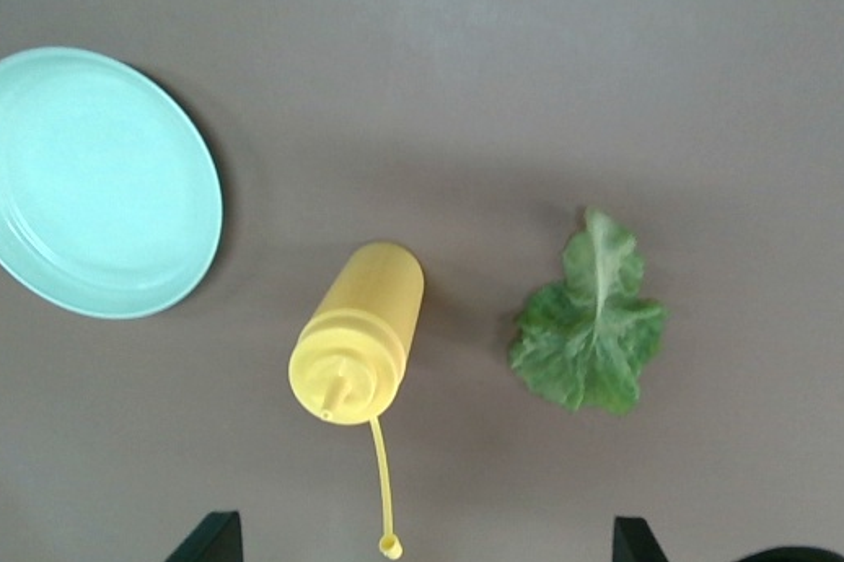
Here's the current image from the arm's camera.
A curtain drawn across the picture starting from the left side would cover which first, the yellow squeeze bottle @ 349,355 or the green lettuce leaf @ 589,338?
Answer:
The yellow squeeze bottle
Suppose something hits the green lettuce leaf @ 589,338 on the side opposite the yellow squeeze bottle @ 349,355. Does the green lettuce leaf @ 589,338 move right or left in the image?
Answer:
Left
Applying a synthetic depth-of-field filter focused right near the lens, which would lose more detail, the green lettuce leaf @ 589,338 or the yellow squeeze bottle @ 349,355?
Answer:
The green lettuce leaf
Which wording, farther from or closer to, turns 'the green lettuce leaf @ 589,338 is ___ the lens than the yellow squeeze bottle @ 349,355' into an incorrect statement?
Answer:
Closer to
